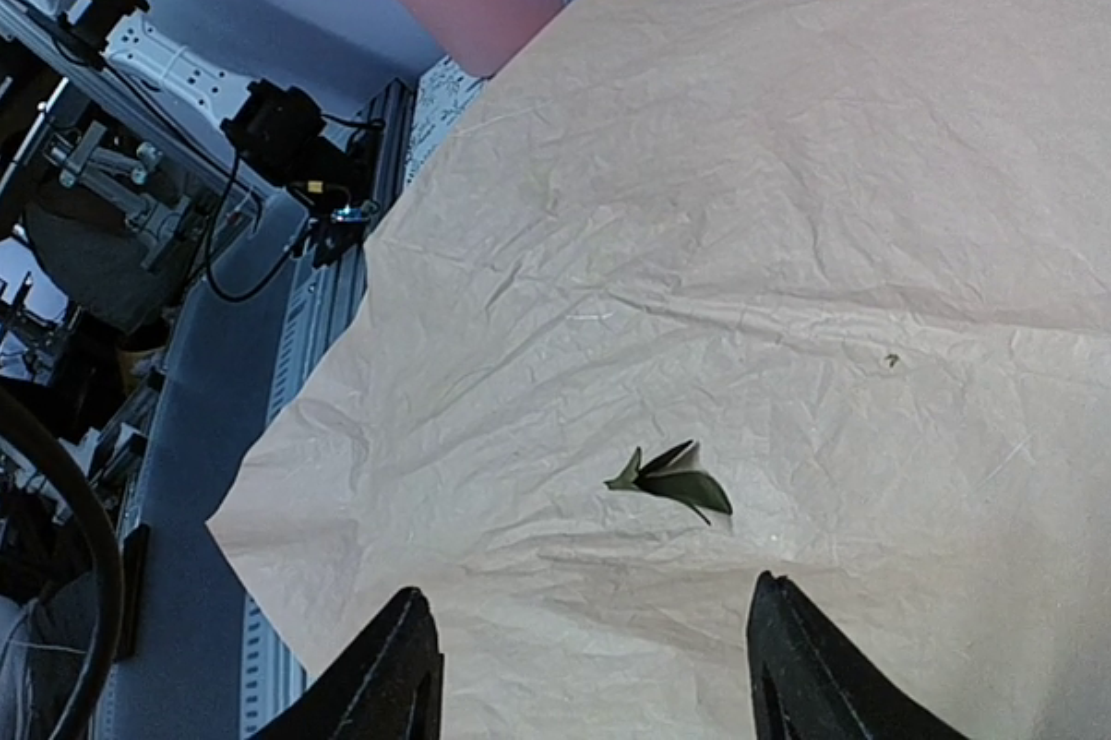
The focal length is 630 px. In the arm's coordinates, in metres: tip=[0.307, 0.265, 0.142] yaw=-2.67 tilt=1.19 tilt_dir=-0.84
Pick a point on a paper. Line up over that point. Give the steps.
Paper: pixel (831, 224)
Where the gripper would land: (809, 651)
Gap right in the image ~ 0.046 m
Gap up in the image ~ 0.173 m
Image right, in the arm's axes = (cos(yaw), sin(yaw)) = (cos(-2.67), sin(-2.67)) = (-0.891, -0.454)
Image up, in the arm's axes = (-sin(yaw), cos(yaw)) = (0.454, -0.891)
Move = gap right * image right + gap up * image up = 0.046 * (-0.891, -0.454) + 0.173 * (0.454, -0.891) = (0.038, -0.175) m
New position = tip + move = (0.307, 0.265) + (0.038, -0.175) = (0.345, 0.090) m
Distance to move = sqrt(0.038**2 + (-0.175)**2) = 0.179 m
Already lined up (within 0.02 m)? 0.179 >= 0.02, so no
